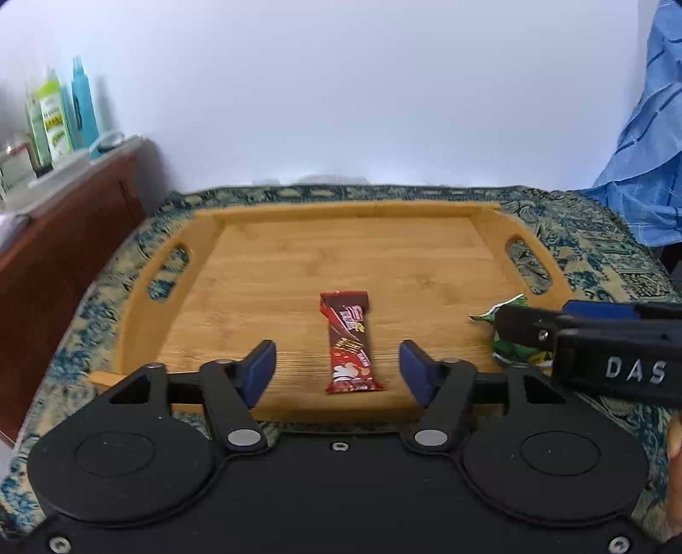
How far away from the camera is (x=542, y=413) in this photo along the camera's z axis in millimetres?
60

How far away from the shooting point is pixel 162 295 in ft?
0.817

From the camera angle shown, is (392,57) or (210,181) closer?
(392,57)

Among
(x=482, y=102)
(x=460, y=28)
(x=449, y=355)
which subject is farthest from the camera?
(x=482, y=102)

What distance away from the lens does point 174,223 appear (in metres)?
0.415

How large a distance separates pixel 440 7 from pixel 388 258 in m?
0.426

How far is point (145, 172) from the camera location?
528 millimetres

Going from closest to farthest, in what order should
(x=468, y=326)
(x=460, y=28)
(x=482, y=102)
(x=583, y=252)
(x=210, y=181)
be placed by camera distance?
(x=468, y=326) → (x=583, y=252) → (x=460, y=28) → (x=482, y=102) → (x=210, y=181)

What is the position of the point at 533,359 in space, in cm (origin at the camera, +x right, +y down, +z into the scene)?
(12.8, 6.0, 17.6)

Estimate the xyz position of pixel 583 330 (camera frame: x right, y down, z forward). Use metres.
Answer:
(0.080, 0.020, 0.081)

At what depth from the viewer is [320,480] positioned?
0.049 meters

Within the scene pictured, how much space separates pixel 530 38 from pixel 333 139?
1.361 ft

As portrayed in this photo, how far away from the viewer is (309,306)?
0.828 ft

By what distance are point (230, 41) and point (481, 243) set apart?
481 millimetres

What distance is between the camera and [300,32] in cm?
39.6

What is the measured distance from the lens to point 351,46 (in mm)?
411

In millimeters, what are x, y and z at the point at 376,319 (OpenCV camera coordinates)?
(27, 38, 238)

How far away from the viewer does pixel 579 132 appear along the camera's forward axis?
46.6cm

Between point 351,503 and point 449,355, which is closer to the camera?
point 351,503

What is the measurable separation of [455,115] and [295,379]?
1.615 feet

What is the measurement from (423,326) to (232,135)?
0.460 m

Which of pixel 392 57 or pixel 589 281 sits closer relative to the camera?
pixel 589 281

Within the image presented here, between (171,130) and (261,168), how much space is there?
19.2cm
